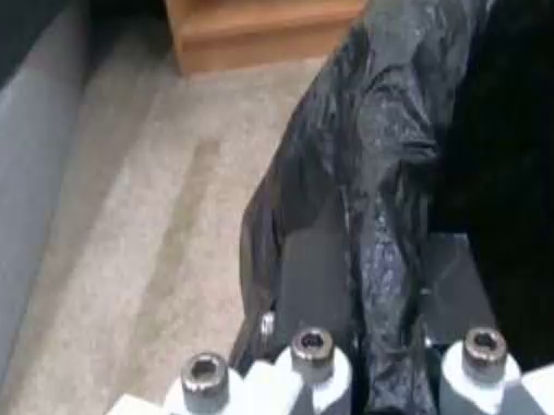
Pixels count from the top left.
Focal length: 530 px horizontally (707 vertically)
The distance between the lens and the spot at pixel (243, 155) is 0.850 m.
The distance between the lens and the spot at pixel (480, 407) is 0.084 m.
The distance between the lens and the spot at pixel (363, 387) is 0.095 m.
The distance between the lens and the spot at pixel (516, 182) is 0.188 m.
The distance between the lens and the spot at pixel (23, 358) is 0.650 m.
